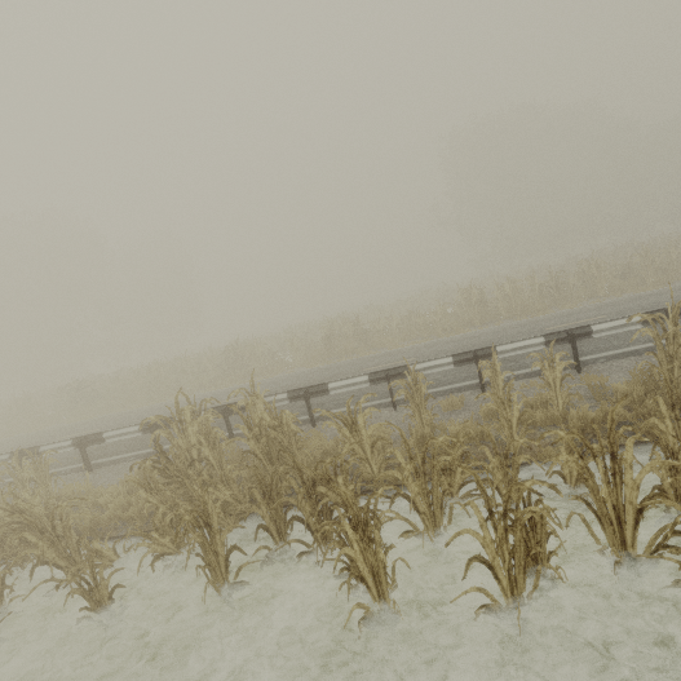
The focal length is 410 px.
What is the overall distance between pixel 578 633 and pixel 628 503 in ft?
4.41

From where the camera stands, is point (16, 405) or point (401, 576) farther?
point (16, 405)

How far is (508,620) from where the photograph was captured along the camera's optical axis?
153 inches

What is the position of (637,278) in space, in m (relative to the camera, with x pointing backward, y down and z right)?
(-17.69, -2.69, 12.99)

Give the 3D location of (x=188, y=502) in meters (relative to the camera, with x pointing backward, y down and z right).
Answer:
(-5.90, 2.28, -2.14)

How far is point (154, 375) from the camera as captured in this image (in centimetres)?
2110

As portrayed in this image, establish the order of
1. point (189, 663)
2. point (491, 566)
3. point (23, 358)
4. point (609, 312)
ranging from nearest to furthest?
point (491, 566) < point (189, 663) < point (609, 312) < point (23, 358)

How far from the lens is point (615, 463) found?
390cm

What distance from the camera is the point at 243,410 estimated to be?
407 inches

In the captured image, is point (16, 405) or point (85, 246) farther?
point (85, 246)

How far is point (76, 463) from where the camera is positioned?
11.6 metres

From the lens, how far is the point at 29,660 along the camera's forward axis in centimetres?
564

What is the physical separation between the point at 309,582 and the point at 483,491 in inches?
128

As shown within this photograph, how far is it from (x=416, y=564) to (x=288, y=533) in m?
2.08

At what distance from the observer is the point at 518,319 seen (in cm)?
1680

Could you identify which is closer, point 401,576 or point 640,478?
point 640,478

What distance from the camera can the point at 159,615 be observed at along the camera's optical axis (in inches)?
230

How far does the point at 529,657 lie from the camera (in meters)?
3.85

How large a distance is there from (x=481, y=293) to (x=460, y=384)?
11.1m

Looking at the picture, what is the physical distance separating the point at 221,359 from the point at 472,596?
19166 mm

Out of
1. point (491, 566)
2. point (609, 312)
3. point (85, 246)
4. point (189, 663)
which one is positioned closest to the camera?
point (491, 566)
